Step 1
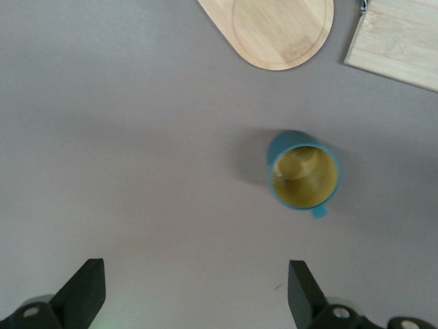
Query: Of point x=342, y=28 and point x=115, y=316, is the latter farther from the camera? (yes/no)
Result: Yes
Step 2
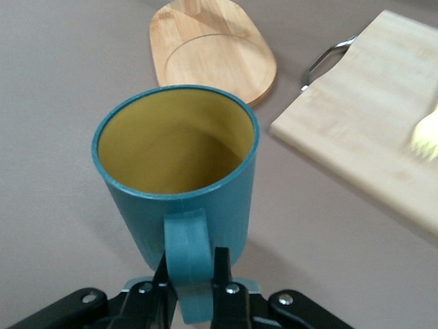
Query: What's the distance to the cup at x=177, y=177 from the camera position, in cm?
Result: 22.9cm
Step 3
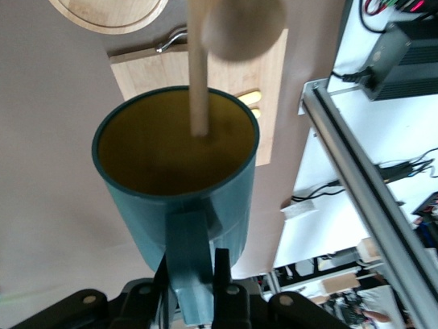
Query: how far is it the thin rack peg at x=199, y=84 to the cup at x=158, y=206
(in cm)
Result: 6.6cm
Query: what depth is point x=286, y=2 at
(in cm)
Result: 39.9cm
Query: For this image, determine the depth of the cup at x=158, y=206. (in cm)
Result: 13.5cm
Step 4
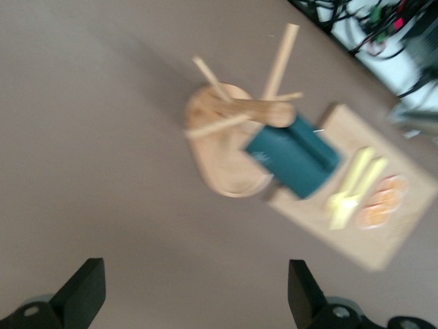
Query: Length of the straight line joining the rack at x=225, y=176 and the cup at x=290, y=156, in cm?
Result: 29.1cm
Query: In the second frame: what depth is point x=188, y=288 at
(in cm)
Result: 13.5cm
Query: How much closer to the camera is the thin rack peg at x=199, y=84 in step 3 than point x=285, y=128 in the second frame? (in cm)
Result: 14.2cm
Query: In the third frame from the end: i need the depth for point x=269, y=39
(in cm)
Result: 39.8cm
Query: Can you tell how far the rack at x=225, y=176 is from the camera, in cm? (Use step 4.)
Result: 59.3cm
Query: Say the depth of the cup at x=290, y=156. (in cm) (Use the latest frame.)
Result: 30.9cm
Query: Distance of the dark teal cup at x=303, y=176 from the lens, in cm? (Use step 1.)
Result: 45.5cm
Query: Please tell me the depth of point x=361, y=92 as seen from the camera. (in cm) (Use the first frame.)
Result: 42.4cm
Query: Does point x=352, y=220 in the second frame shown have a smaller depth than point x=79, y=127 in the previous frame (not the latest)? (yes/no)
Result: Yes
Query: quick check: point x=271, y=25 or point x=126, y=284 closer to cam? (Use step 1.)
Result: Point x=271, y=25
